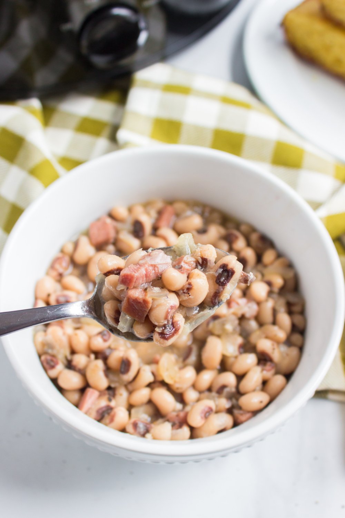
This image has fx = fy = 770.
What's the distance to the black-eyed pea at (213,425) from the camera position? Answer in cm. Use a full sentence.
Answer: In camera coordinates, the black-eyed pea at (213,425) has a depth of 29.8 cm.
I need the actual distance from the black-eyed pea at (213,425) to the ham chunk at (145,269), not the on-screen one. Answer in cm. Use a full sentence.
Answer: The real-world distance between the black-eyed pea at (213,425) and the ham chunk at (145,269) is approximately 7.2 cm.
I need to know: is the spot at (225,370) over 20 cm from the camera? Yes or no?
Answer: yes
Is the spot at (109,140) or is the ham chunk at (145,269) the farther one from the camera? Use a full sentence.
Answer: Between the spot at (109,140) and the ham chunk at (145,269), the object deeper in the scene is the spot at (109,140).
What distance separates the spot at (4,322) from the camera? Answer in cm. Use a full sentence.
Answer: The image puts the spot at (4,322) at a depth of 26.6 cm.
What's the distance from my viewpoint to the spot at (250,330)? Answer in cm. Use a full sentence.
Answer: In camera coordinates, the spot at (250,330) has a depth of 32.8 cm.
